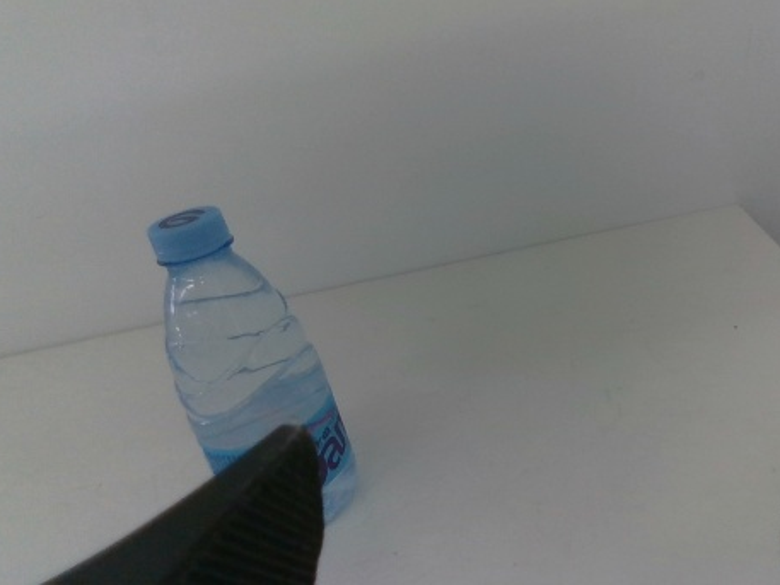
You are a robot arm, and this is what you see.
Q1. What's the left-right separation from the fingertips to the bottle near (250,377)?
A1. left 12.2 centimeters

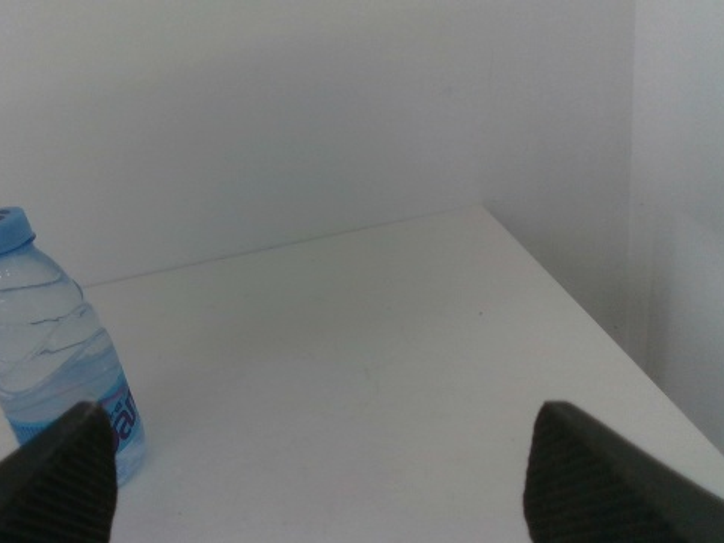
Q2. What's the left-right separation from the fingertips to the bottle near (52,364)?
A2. left 12.2 centimeters

